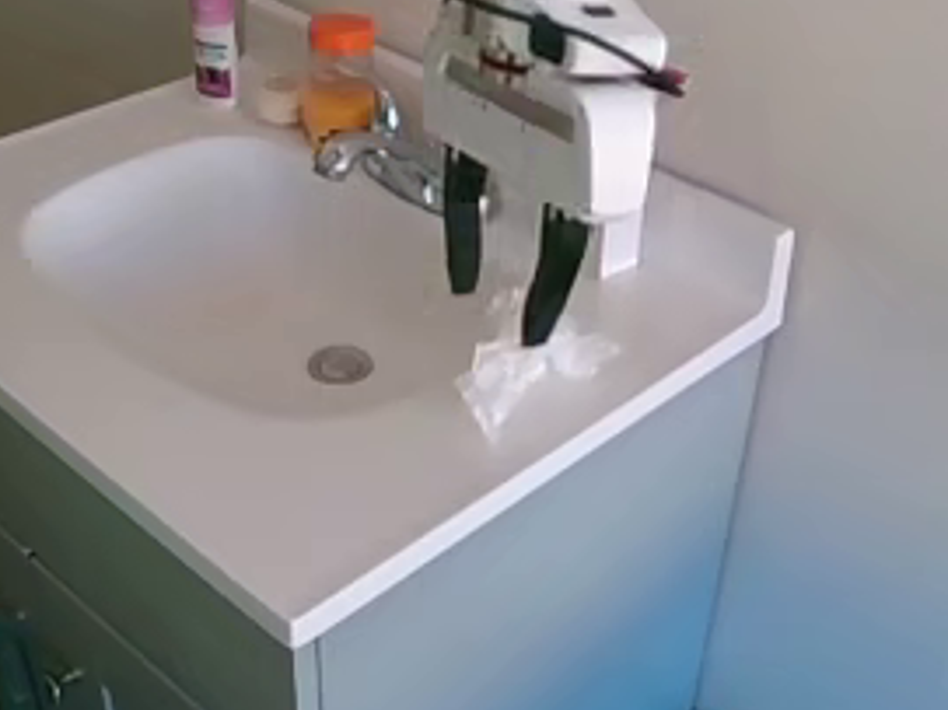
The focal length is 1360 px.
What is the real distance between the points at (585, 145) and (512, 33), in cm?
7.8
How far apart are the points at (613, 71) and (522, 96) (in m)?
0.076
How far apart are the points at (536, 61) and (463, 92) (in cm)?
10.6
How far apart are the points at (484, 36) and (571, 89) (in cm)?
7.1
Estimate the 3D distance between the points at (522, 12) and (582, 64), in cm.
5.2
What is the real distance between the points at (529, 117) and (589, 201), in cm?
7.2
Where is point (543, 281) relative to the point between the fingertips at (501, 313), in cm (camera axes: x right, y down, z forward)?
2.4, -1.6, -6.4
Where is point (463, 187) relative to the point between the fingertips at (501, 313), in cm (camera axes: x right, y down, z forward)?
-2.5, -8.0, -0.3
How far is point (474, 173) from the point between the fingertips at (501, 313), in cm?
9.0
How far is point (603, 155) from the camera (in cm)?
73.2
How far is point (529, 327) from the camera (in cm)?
82.2
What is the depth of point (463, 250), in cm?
88.4
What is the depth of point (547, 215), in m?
0.790
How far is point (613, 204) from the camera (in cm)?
74.8
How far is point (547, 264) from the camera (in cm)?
79.8
